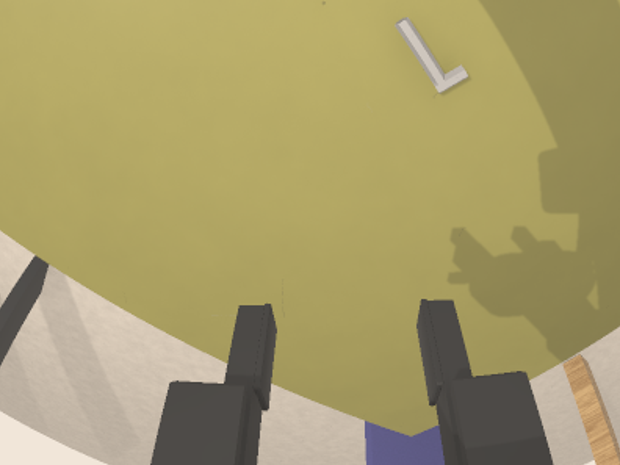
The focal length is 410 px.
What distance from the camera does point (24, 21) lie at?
19.8 cm

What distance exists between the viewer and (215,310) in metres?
0.358

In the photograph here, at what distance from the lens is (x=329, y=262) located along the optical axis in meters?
0.311

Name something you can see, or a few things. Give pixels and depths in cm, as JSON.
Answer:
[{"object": "hex key", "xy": [428, 58], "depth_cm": 20.2}]

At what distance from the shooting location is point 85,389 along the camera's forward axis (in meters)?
2.226

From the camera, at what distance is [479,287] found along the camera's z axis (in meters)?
0.320

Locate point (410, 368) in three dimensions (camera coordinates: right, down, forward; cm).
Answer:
(10.5, 14.4, 40.2)

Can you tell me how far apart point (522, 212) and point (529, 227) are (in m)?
0.018

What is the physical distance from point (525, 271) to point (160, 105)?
0.306 metres

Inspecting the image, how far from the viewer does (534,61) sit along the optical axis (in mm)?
200

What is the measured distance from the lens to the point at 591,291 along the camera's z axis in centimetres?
31.9

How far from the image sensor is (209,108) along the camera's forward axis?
238 millimetres

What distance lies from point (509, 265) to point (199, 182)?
249mm

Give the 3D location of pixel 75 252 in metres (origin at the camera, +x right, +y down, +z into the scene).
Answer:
(-0.212, 0.017, 0.325)
